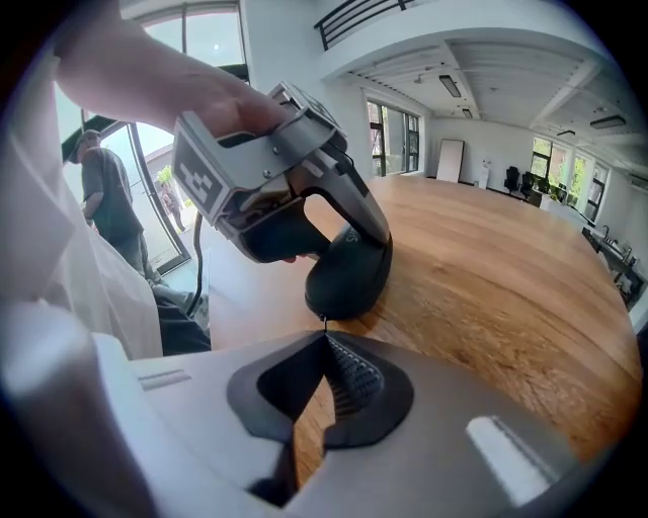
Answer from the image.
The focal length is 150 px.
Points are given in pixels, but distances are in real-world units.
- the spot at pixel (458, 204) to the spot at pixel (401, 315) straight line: 0.393 m
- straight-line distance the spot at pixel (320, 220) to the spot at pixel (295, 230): 0.235 m
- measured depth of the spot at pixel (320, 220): 0.365 m
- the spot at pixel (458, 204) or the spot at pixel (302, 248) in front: the spot at pixel (302, 248)
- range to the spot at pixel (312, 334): 0.081 m
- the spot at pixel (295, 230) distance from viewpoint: 0.139 m
